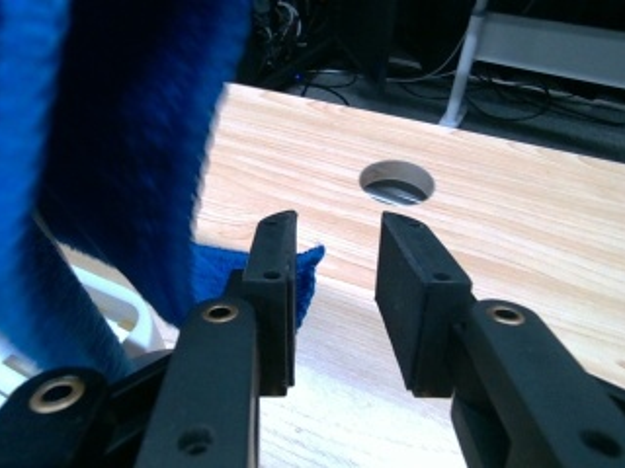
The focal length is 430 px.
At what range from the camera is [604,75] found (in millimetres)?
1253

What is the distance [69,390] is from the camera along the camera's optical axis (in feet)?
0.196

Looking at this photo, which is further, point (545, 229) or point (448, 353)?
point (545, 229)

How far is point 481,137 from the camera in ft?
1.069

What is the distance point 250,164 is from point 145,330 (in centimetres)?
15.8

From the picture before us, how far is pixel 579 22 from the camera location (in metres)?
1.504

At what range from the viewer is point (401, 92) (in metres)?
1.729

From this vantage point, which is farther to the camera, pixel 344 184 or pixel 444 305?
pixel 344 184

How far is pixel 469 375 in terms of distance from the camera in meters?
0.074

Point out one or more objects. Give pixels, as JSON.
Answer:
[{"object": "cloth", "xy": [38, 147]}]

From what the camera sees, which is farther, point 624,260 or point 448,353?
point 624,260

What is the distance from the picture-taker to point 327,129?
33.5cm

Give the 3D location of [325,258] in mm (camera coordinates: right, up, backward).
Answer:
(7, -14, -238)

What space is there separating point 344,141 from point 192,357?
28.1 cm

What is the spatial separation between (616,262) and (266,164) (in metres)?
0.222

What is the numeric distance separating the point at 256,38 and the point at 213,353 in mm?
1627

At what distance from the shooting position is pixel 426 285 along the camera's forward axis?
7.7 centimetres

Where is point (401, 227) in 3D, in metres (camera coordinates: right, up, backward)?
(0.021, 0.002, -0.102)
